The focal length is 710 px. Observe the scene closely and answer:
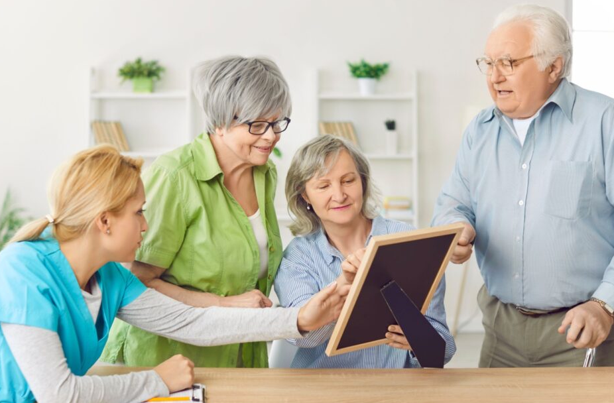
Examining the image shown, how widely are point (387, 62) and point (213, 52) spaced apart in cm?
135

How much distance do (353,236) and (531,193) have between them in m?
0.56

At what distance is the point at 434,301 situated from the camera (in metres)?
2.17

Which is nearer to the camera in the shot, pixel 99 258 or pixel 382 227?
pixel 99 258

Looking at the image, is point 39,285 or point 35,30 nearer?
point 39,285

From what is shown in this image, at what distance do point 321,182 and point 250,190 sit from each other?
233 millimetres

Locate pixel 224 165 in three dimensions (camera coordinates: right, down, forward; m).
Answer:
(-0.25, -0.11, 2.16)

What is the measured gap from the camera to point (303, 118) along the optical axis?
553 centimetres

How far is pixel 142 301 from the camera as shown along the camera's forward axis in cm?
189

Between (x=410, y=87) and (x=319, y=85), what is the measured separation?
0.71 meters

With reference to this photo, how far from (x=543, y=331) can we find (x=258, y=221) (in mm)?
948

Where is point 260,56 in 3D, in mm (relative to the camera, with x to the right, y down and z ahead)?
(-143, -444, 2181)

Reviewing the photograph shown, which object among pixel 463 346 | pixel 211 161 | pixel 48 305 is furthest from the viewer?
pixel 463 346

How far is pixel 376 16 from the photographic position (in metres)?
5.51

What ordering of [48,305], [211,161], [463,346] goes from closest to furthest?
[48,305], [211,161], [463,346]

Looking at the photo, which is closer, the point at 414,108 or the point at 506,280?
the point at 506,280

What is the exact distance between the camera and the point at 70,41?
5409 mm

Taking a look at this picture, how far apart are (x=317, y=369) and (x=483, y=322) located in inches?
30.2

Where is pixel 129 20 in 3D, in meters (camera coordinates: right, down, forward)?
(-1.35, -1.38, 5.41)

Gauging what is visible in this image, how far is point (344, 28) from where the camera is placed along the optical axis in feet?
18.1

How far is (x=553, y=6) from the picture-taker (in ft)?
18.0

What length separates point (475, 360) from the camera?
486cm

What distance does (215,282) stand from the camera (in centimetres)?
210
